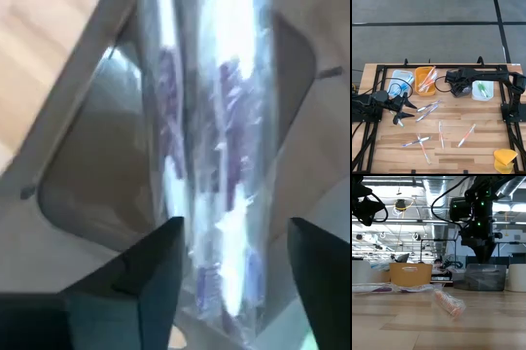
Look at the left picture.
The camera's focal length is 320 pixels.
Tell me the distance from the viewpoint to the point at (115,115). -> 17.8 centimetres.
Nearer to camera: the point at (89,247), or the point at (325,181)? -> The point at (89,247).
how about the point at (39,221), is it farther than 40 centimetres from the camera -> Nope.
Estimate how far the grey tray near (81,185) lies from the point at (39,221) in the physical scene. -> 2.9 centimetres.
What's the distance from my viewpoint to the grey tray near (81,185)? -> 18.0 centimetres.
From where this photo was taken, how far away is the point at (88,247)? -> 18.6 centimetres.
